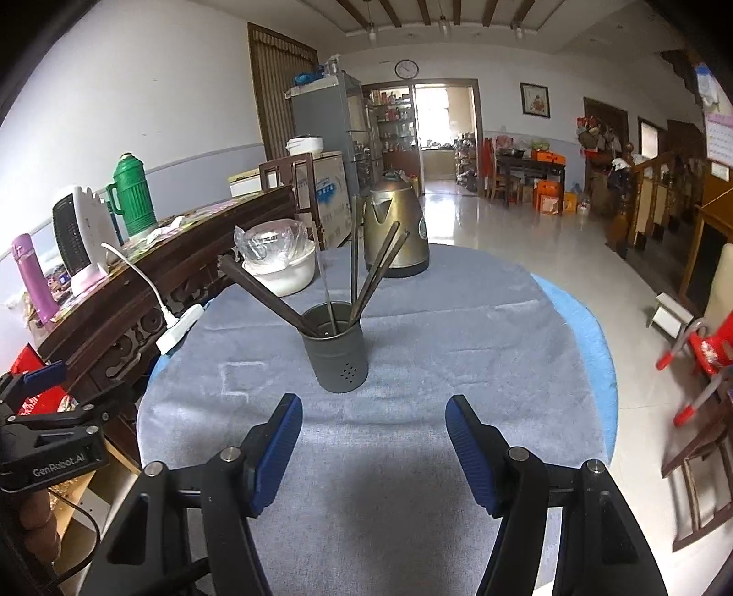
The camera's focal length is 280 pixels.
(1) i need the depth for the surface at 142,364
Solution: Maybe 48 cm.
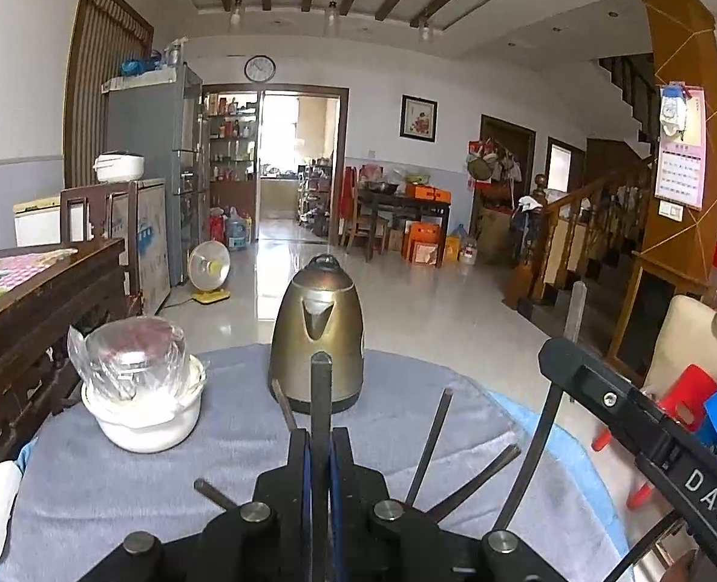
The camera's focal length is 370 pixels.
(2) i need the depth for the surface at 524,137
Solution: Maybe 463 cm.
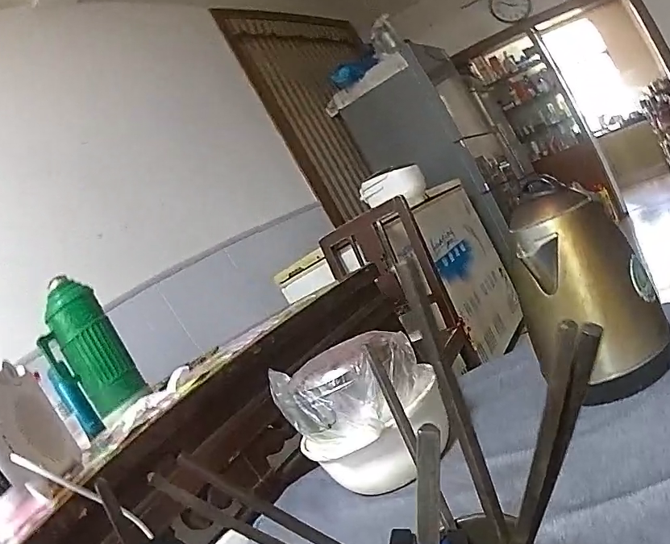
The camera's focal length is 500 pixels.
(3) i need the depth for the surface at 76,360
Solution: Maybe 90 cm.
